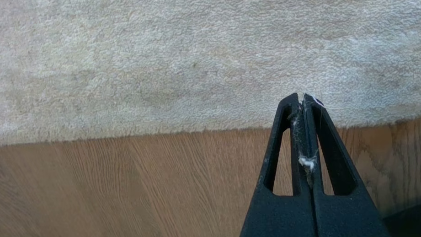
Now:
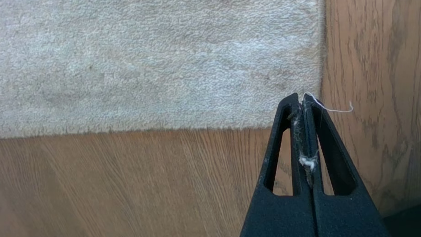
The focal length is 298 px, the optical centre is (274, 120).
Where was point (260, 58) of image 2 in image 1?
[377, 55]
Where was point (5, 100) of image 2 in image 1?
[100, 100]
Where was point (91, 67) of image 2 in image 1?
[195, 64]
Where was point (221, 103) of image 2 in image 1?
[330, 100]
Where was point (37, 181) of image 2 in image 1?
[119, 182]
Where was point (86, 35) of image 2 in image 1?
[195, 31]
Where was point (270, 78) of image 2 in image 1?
[386, 74]
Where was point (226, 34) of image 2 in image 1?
[343, 30]
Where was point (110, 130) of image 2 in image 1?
[205, 129]
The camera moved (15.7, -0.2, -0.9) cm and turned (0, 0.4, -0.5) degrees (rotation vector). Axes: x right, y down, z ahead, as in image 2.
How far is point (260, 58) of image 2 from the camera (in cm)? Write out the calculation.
In image 1: (377, 55)
Lens distortion: small
Corrected for the turn = (377, 55) rotated by (0, -0.4, 0.5) degrees = (375, 56)
Parallax in x = 375 - 260 = 115 px
Pixels from centre = 375 - 274 = 101 px
Depth = (focal length × move right - pixels from centre × move ahead) / parallax = (298 × 15.7 - 101 × (-0.9)) / 115 = (4678.6 - (-90.9)) / 115 = 4769.5 / 115 = 41.5 cm
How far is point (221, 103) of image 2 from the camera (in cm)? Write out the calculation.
In image 1: (330, 100)
Lens distortion: small
Corrected for the turn = (330, 100) rotated by (0, -0.4, 0.5) degrees = (328, 101)
Parallax in x = 328 - 221 = 107 px
Pixels from centre = 328 - 274 = 54 px
Depth = (focal length × move right - pixels from centre × move ahead) / parallax = (298 × 15.7 - 54 × (-0.9)) / 107 = (4678.6 - (-48.6)) / 107 = 4727.2 / 107 = 44.2 cm
